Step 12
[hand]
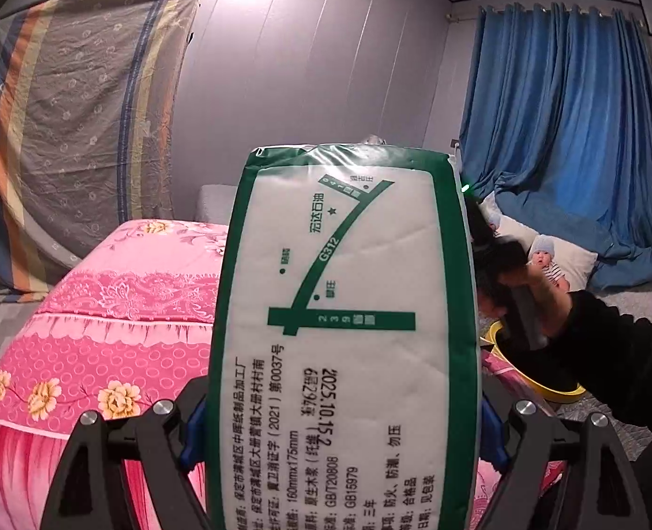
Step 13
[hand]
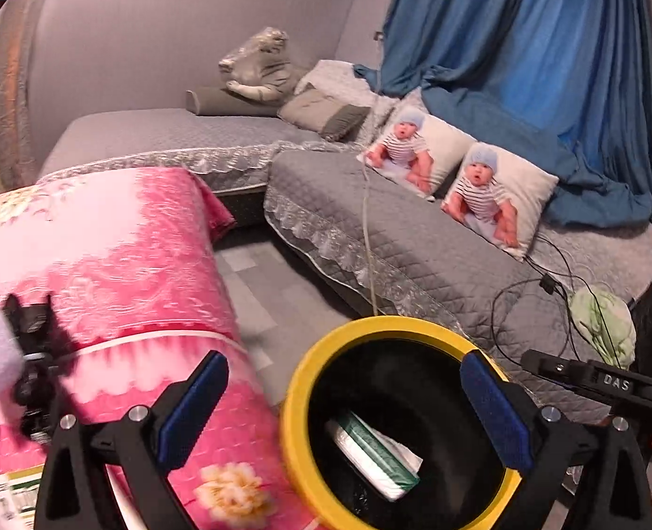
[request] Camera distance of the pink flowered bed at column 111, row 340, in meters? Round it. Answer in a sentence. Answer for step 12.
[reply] The estimated depth of the pink flowered bed at column 111, row 340 from the camera is 0.26 m.
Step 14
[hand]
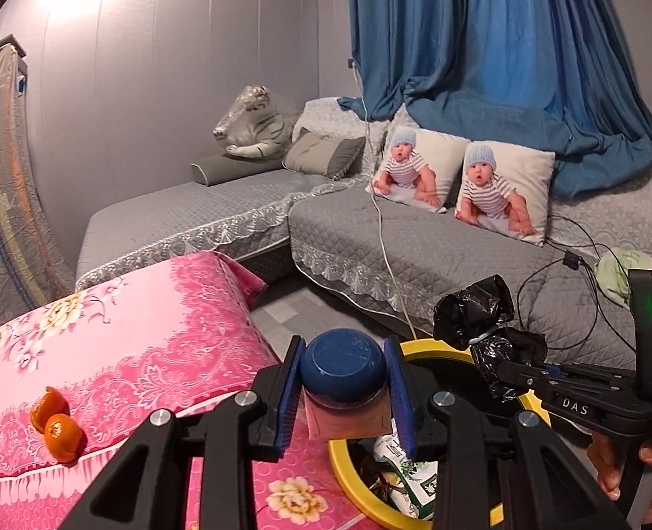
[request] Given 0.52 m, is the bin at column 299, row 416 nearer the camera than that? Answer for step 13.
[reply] Yes.
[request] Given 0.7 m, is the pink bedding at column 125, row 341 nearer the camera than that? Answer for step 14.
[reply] Yes.
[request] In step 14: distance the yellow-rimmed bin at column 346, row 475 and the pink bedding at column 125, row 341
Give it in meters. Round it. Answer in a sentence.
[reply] The distance separating the yellow-rimmed bin at column 346, row 475 and the pink bedding at column 125, row 341 is roughly 0.35 m.
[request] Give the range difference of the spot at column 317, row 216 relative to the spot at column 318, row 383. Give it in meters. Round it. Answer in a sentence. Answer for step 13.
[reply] The difference in camera distance, the spot at column 317, row 216 minus the spot at column 318, row 383, is 0.67 m.
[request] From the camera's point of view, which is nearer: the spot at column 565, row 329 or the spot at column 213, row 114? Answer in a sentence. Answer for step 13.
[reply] Depth-wise, of the spot at column 565, row 329 and the spot at column 213, row 114, the nearer is the spot at column 565, row 329.
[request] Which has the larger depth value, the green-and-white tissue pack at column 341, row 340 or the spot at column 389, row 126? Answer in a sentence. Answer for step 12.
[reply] Of the green-and-white tissue pack at column 341, row 340 and the spot at column 389, row 126, the one sitting further away is the spot at column 389, row 126.
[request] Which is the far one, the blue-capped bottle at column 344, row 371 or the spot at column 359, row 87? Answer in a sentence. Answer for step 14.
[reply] Of the blue-capped bottle at column 344, row 371 and the spot at column 359, row 87, the more remote from the camera is the spot at column 359, row 87.
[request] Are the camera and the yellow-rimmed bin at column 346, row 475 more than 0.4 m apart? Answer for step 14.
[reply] No.
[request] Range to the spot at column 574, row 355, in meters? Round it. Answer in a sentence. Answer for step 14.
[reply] The distance between the lens and the spot at column 574, row 355 is 0.49 m.
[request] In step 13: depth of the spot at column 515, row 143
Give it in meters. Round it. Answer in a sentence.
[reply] The spot at column 515, row 143 appears at a camera distance of 0.98 m.
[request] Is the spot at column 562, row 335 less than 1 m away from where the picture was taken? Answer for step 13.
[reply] Yes.
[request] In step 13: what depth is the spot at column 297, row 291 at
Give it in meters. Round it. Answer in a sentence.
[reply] Judging by eye, the spot at column 297, row 291 is 1.12 m from the camera.
